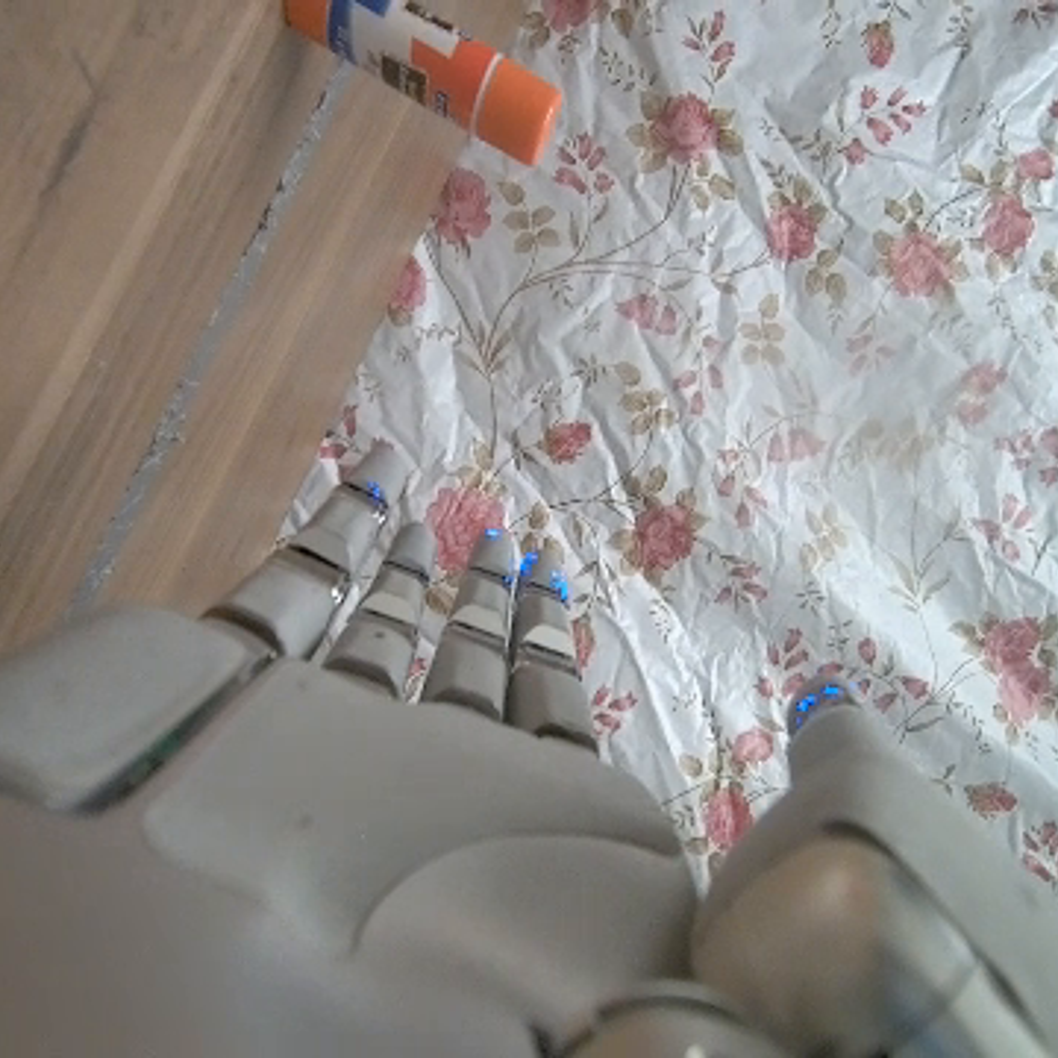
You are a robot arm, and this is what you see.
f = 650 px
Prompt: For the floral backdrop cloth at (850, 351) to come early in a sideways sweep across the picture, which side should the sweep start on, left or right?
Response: right

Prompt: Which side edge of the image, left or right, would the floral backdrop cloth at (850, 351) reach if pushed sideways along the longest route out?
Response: left

